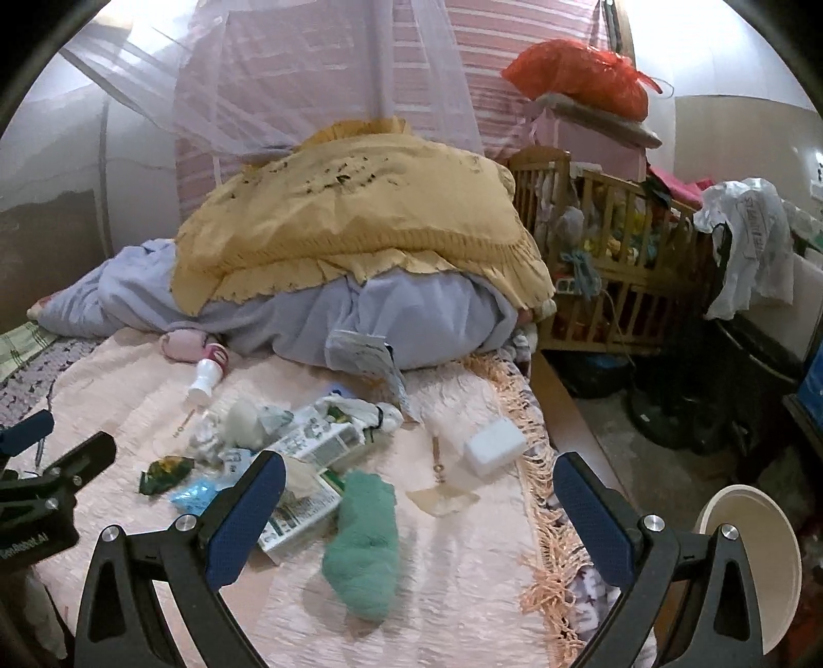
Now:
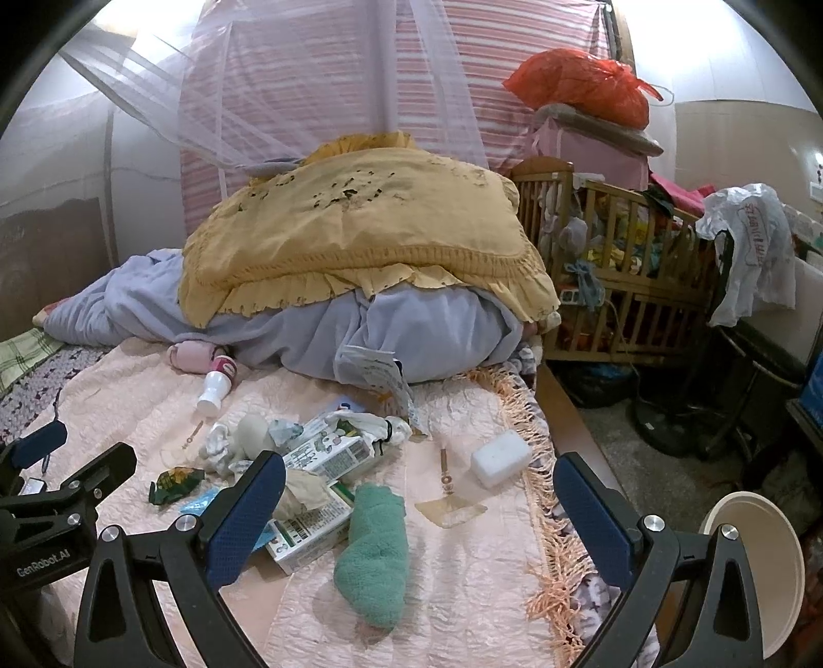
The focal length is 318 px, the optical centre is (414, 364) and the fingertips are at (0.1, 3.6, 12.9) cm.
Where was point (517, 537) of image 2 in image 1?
[510, 528]
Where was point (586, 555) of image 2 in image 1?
[581, 546]
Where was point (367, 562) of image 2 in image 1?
[356, 552]
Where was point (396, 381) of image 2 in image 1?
[388, 366]
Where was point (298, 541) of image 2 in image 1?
[286, 530]
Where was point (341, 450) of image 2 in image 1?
[331, 437]
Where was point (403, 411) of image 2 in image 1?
[395, 397]
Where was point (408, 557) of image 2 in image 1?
[398, 547]
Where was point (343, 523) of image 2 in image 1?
[332, 512]
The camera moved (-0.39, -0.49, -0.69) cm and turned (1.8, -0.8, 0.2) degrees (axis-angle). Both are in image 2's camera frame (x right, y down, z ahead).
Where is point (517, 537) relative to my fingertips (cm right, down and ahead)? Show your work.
Match in image 1: (510, 528)
Lens distortion: too large to triangulate
Depth by eye ≈ 25.0 cm
Right of the camera ≈ 9.5 cm
Down from the camera ≈ 16.0 cm
Offset = (right, down, depth) − fingertips = (9.5, 16.0, 25.0) − (0.1, 3.6, 12.9) = (9.4, 12.4, 12.1) cm
Between the fingers? no
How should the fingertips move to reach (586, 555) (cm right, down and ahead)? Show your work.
Match in image 1: (581, 546)
Lens distortion: too large to triangulate
Depth by eye ≈ 21.5 cm
Right of the camera ≈ 15.4 cm
Down from the camera ≈ 17.0 cm
Offset = (right, down, depth) − fingertips = (15.4, 17.0, 21.5) − (0.1, 3.6, 12.9) = (15.3, 13.4, 8.6) cm
Between the fingers? no
